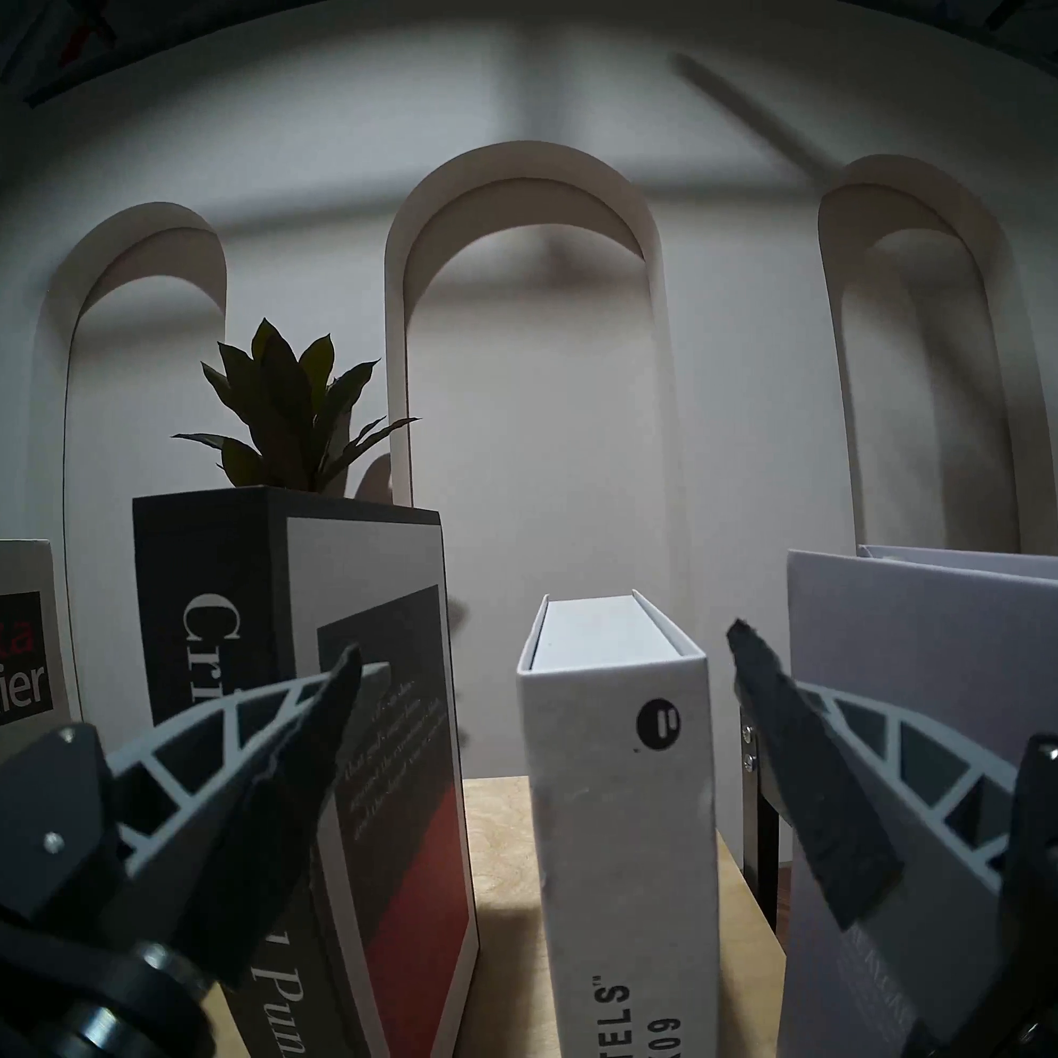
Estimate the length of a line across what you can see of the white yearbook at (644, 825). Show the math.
Real size ≈ 4.5 cm
Edge pixels: (533, 832), (715, 822)
Size in the image = √((715 - 533)² + (832 - 822)²) = 182 px
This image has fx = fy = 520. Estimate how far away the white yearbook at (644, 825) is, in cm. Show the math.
Distance from the camera = focal length · real size / size in the image = 520 · 4.5 / 182 = 12.9 cm
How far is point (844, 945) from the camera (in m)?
0.140
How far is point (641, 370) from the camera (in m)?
1.617
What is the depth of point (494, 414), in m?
1.610
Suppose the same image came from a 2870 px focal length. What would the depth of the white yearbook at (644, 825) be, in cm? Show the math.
Distance from the camera = focal length · real size / size in the image = 2870 · 4.5 / 182 = 71.0 cm
